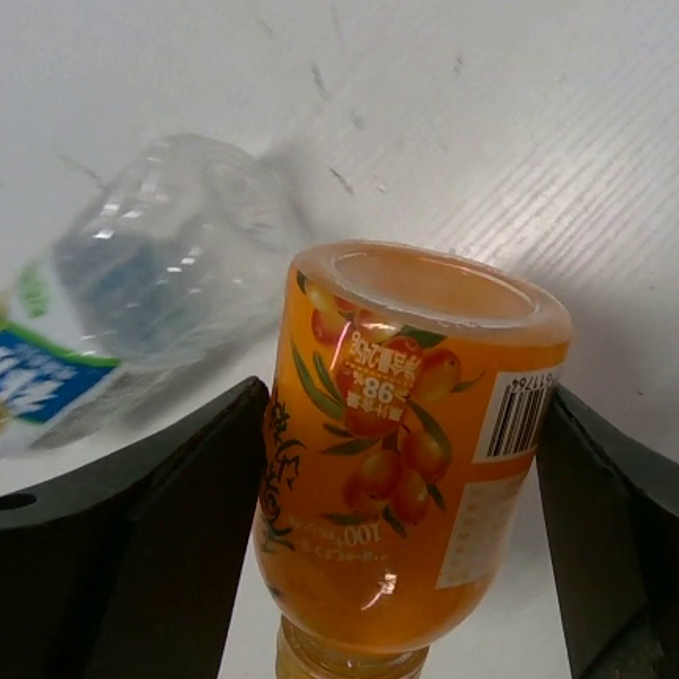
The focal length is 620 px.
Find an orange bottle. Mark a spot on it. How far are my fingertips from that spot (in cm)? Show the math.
Where the fingertips would meet: pixel (403, 395), depth ≈ 14.9 cm
Orange bottle: pixel (420, 360), depth ≈ 11.1 cm
Forward = object depth - fingertip depth = 11.1 - 14.9 = -3.8 cm
Right of the fingertips ≈ 0.5 cm
Down from the fingertips ≈ -1.1 cm
Straight-line distance = √(forward² + right² + down²) = √((-3.8)² + 0.5² + (-1.1)²) = 4.0 cm
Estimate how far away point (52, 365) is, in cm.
22.3
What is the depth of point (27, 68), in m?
0.301
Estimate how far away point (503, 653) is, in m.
0.237
